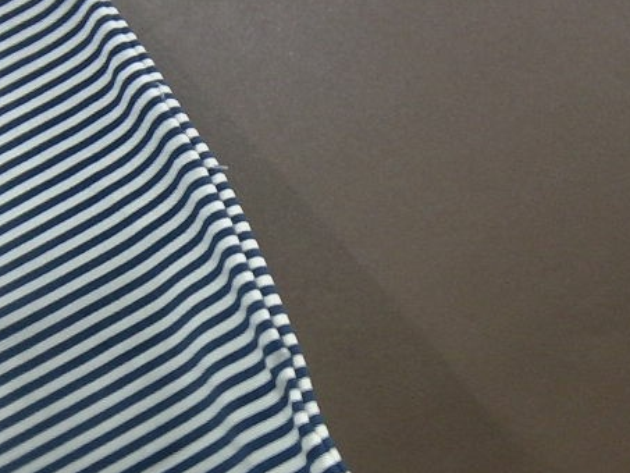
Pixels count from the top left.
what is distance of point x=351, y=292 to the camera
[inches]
Estimated at 8.0 inches.
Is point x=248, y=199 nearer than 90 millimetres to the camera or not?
no
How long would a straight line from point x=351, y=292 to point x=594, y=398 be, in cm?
Close to 8.1 centimetres.
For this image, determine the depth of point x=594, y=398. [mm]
Point x=594, y=398 sits about 194 millimetres away.
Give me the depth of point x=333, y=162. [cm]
21.4 centimetres, roughly.
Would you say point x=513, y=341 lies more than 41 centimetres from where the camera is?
no
